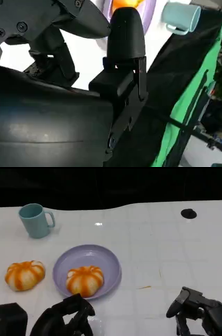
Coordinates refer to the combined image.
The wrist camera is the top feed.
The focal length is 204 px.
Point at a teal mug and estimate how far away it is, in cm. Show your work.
Position in the image: (182, 17)
Edges: (176, 34), (183, 3)
Apparent span = √((183 − 176)² + (34 − 3)²) = 32 px
Actual span ≈ 9.5 cm
Depth = focal length × actual span / apparent span = 204 × 9.5 / 32 = 60.6 cm
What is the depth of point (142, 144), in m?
0.85
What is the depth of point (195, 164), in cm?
152.8
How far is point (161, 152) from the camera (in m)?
0.85
